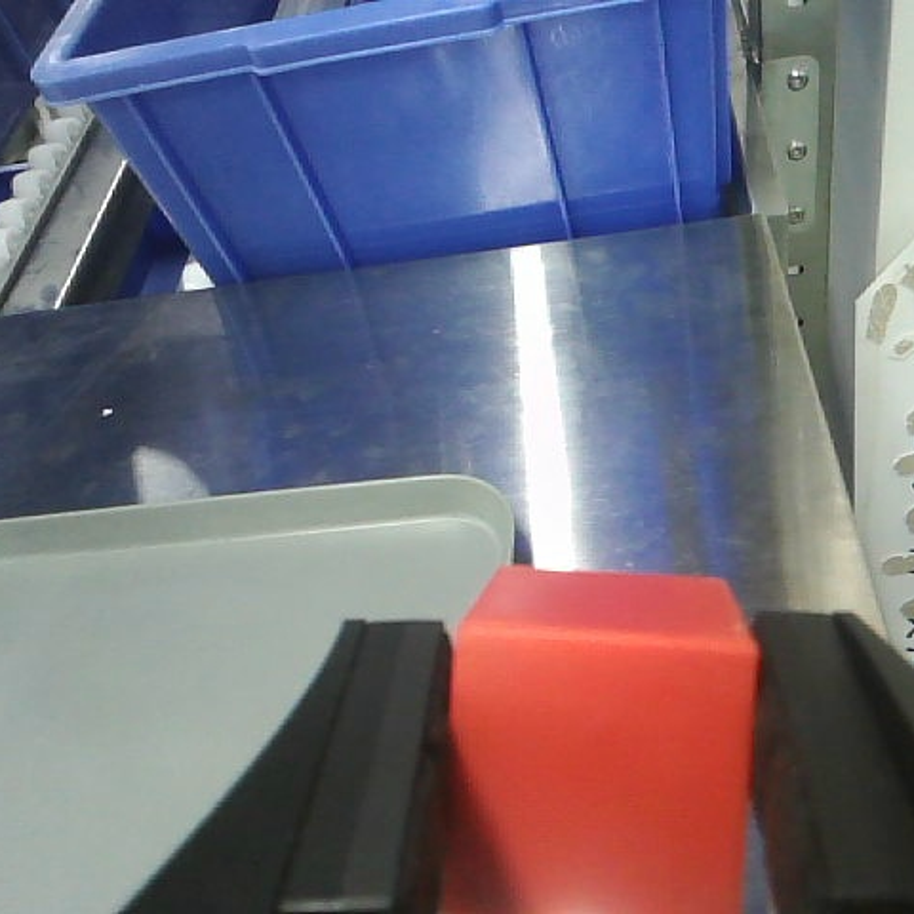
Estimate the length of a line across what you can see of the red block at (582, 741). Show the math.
Actual span ≈ 3.2 cm
Opposite edges: (453, 738), (751, 747)
Apparent span = √((751 − 453)² + (747 − 738)²) = 298 px
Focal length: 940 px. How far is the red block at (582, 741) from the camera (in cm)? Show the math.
Distance = focal length × actual span ÷ apparent span = 940 × 3.2 ÷ 298 = 10.1 cm
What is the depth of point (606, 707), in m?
0.101
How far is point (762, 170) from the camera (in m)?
0.577
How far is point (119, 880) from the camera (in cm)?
29.3
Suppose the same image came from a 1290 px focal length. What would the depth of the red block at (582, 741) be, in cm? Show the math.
Distance = focal length × actual span ÷ apparent span = 1290 × 3.2 ÷ 298 = 13.9 cm
